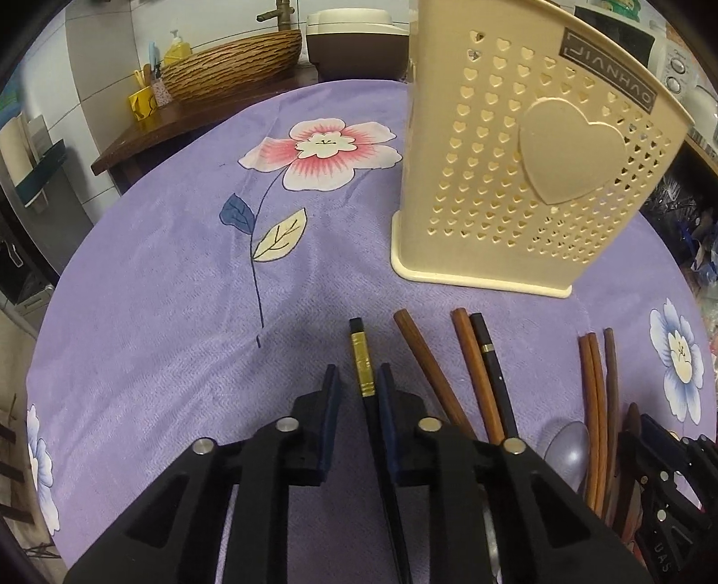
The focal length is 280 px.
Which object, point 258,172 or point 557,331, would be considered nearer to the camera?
point 557,331

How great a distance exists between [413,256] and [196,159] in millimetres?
277

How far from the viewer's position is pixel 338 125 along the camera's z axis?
28.6 centimetres

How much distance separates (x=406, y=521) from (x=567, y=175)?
16.3 centimetres

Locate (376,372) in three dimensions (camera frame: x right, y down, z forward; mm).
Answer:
(8, 38, 127)

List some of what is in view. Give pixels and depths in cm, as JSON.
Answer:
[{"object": "black gold-banded chopstick", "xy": [361, 356], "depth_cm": 12.6}, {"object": "cream utensil holder", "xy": [530, 179], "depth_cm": 9.3}]

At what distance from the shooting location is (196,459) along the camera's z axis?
0.054 metres

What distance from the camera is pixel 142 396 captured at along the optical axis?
112mm

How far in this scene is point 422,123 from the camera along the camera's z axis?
8.6 centimetres

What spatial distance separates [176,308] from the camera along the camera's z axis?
145 millimetres

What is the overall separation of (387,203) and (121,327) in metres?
0.213

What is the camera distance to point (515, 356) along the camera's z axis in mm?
132

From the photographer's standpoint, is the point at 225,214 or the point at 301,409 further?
the point at 225,214

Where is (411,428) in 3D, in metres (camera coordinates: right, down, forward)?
(0.016, 0.041, 0.076)

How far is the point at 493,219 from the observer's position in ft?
0.385

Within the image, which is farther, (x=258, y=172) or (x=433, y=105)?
(x=258, y=172)

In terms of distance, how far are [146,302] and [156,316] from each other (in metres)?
0.019

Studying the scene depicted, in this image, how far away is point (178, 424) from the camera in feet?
0.351
